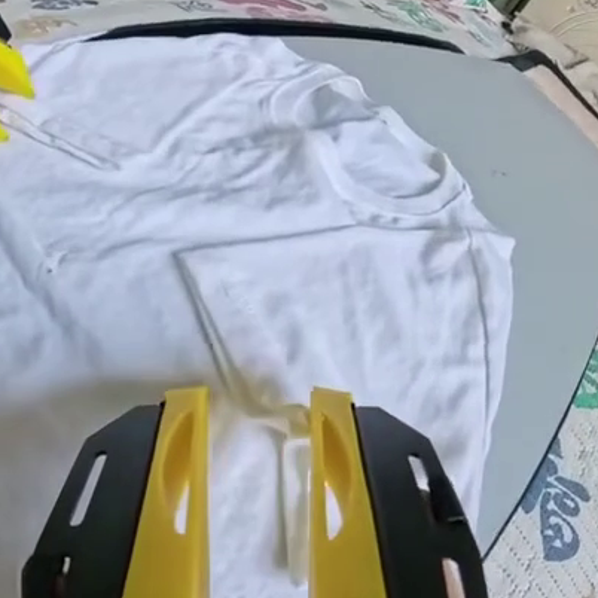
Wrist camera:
pixel (x=420, y=127) depth (from camera) - 0.60 meters
pixel (x=525, y=586) depth (from camera) - 0.27 meters
pixel (x=237, y=515) depth (from camera) - 0.22 meters
pixel (x=301, y=130) depth (from camera) - 0.44 meters
pixel (x=521, y=441) depth (from camera) - 0.34 meters
pixel (x=165, y=206) depth (from camera) - 0.33 meters
